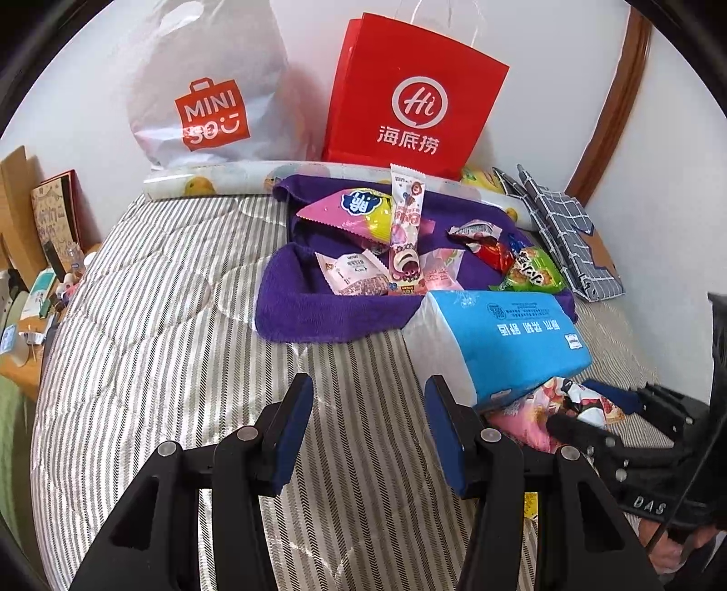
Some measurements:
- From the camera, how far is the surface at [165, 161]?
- approximately 0.261 metres
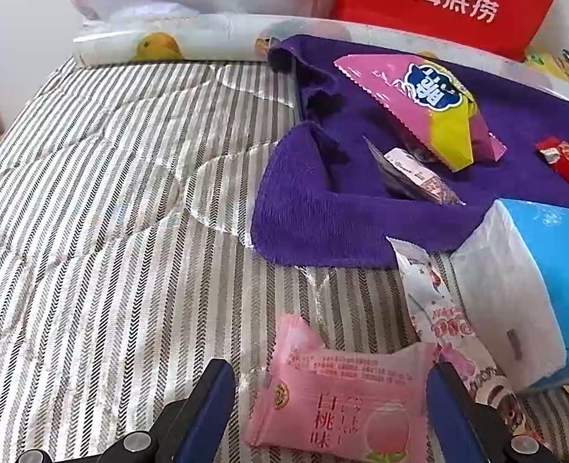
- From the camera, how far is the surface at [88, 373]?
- approximately 0.145 metres
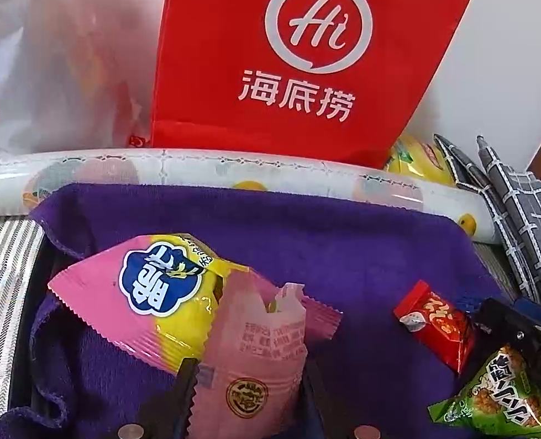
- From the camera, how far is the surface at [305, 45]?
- approximately 0.238 metres
